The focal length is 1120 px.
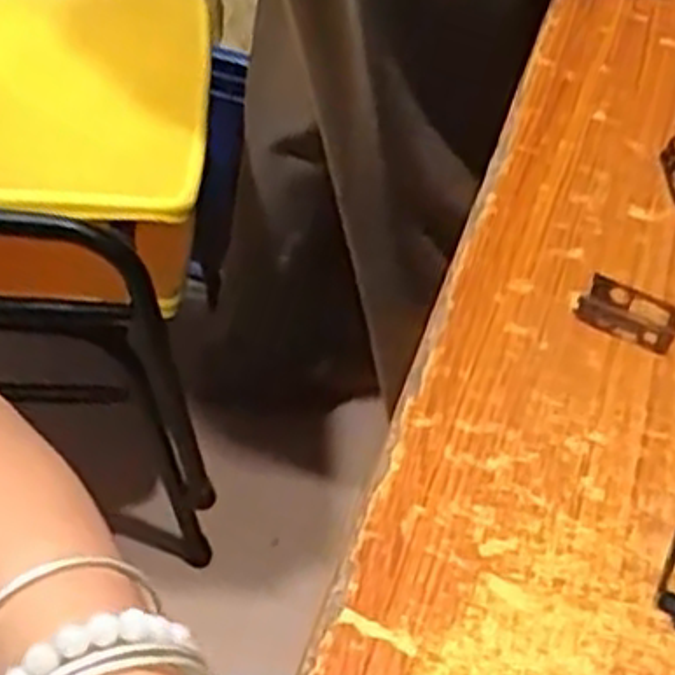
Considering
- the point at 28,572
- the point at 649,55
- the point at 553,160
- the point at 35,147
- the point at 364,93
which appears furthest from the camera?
the point at 35,147

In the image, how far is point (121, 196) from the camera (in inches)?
31.51

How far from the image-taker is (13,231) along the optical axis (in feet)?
2.575

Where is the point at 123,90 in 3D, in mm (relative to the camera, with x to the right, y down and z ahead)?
(-175, -201, 927)

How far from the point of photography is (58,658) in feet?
0.795

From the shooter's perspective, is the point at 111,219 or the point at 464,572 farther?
the point at 111,219

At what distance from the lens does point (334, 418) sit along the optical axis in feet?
3.744

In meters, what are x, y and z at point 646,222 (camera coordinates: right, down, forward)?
(0.140, -0.051, 0.523)

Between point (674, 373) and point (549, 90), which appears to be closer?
point (674, 373)

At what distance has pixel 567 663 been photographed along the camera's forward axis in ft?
1.159

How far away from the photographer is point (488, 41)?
718mm

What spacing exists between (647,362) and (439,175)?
14.25 inches

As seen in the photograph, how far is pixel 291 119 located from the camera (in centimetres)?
97.8

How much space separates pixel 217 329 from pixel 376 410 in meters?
0.189

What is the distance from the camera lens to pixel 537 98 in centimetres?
59.0

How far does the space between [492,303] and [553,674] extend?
174 millimetres

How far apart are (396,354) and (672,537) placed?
66.3cm

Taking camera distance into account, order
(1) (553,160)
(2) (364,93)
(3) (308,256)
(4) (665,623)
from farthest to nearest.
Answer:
(3) (308,256) → (2) (364,93) → (1) (553,160) → (4) (665,623)

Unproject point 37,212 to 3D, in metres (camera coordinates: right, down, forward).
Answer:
(-0.214, -0.089, 0.798)

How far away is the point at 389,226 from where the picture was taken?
84.8 cm

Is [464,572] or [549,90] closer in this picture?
[464,572]

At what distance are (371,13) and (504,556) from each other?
0.466 metres

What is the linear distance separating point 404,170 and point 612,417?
0.395 metres
